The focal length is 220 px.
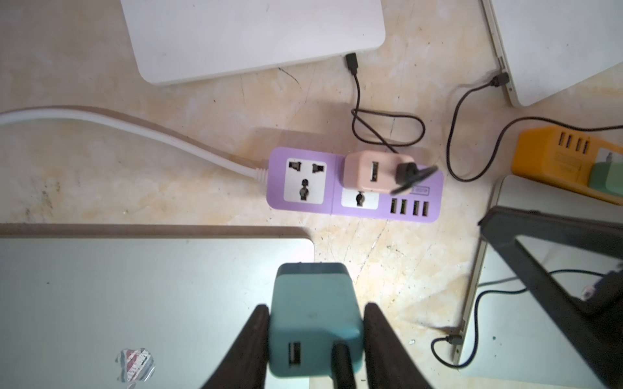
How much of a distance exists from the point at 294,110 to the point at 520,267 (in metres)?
0.190

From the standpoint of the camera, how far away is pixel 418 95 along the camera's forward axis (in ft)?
0.724

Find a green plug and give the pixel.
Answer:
[607,178]

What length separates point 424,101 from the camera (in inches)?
8.75

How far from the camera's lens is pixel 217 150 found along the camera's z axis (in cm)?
19.8

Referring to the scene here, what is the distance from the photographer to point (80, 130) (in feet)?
0.594

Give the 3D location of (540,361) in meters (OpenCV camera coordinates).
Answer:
(0.262, 0.183, 0.250)

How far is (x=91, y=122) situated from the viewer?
18.1 cm

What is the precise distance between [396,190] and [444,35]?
184 millimetres

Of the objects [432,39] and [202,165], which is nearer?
[202,165]

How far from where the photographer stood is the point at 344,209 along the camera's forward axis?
187 mm

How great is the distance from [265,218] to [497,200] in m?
0.242

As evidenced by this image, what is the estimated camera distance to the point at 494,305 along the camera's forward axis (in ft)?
0.774

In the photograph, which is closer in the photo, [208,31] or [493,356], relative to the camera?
[208,31]

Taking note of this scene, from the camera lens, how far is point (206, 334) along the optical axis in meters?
0.197

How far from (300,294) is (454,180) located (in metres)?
0.212

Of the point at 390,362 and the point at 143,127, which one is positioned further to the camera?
the point at 143,127

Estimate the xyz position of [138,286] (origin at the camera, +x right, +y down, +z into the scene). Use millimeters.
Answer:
(-148, 74, 184)
